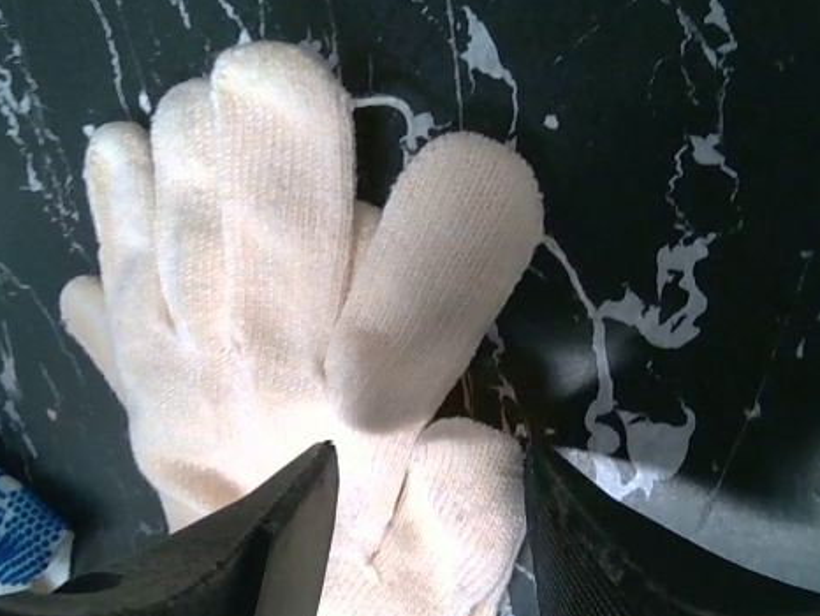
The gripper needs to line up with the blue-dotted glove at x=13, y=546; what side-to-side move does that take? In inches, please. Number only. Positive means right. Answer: -7.0
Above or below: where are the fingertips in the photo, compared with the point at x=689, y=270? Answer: below
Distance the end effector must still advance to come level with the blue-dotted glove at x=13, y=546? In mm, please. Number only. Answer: 47
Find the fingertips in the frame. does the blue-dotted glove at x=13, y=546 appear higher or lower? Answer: lower
